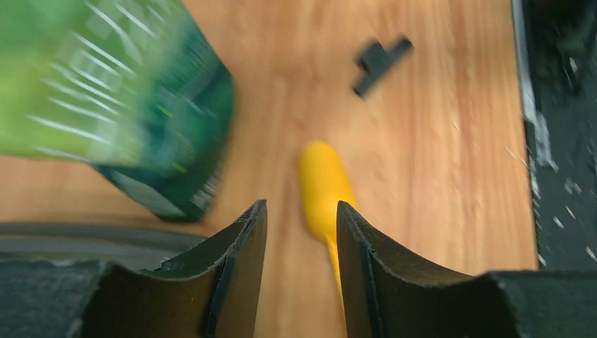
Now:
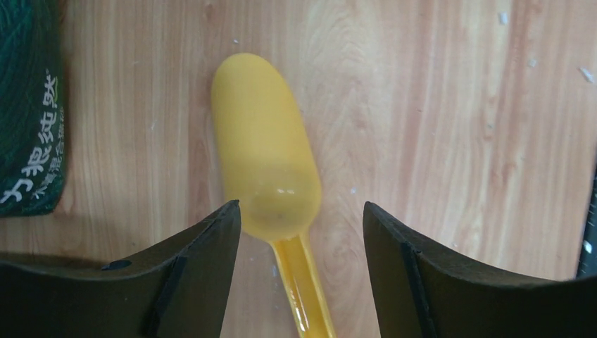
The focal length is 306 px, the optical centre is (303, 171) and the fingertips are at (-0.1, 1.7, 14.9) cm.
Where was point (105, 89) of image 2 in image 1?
[244, 158]
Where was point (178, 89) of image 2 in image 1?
[280, 160]
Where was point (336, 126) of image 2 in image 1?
[366, 179]
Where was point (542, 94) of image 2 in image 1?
[486, 163]
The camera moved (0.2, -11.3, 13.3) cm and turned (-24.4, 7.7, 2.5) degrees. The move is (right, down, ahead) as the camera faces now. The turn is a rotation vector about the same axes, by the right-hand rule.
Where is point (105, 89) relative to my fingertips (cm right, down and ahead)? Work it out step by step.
In image 1: (244, 158)
Lens distortion: small
Without the rotation = (244, 158) rotated by (24.4, -7.7, -2.5) degrees = (186, 17)
Disparity in x = 186 - 105 = 81 px
Pixels from centre = 186 - 303 = -117 px
Depth = (focal length · move right - pixels from centre · move ahead) / disparity = (306 · 0.2 - (-117) · 13.3) / 81 = (61.2 - (-1556.1)) / 81 = 1617.3 / 81 = 20.0 cm
Right of the camera ≈ -13.1 cm
Down from the camera ≈ -5.5 cm
Offset = (right, down, depth) - fingertips = (-13.1, -5.5, 20.0) - (-0.1, 1.7, 14.9) = (-13.0, -7.2, 5.1) cm
Between the fingers? no
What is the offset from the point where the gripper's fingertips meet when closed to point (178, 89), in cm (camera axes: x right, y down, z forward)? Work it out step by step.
In image 1: (280, 160)
Lens distortion: small
Without the rotation = (280, 160) rotated by (24.4, -7.7, -2.5) degrees = (228, 19)
Disparity in y = 19 - 89 = -70 px
Pixels from centre = 19 - 171 = -152 px
Depth = (focal length · move down - pixels from centre · move ahead) / disparity = (306 · (-11.3) - (-152) · 13.3) / (-70) = (-3457.8 - (-2021.6)) / (-70) = -1436.2 / (-70) = 20.5 cm
Right of the camera = (x - centre x) · depth / focal length = (178 - 303) · 20.5 / 306 = -8.4 cm
Down from the camera = (y - centre y) · depth / focal length = (89 - 171) · 20.5 / 306 = -5.5 cm
Offset = (right, down, depth) - fingertips = (-8.4, -5.5, 20.5) - (-0.1, 1.7, 14.9) = (-8.3, -7.2, 5.6) cm
Between the fingers? no
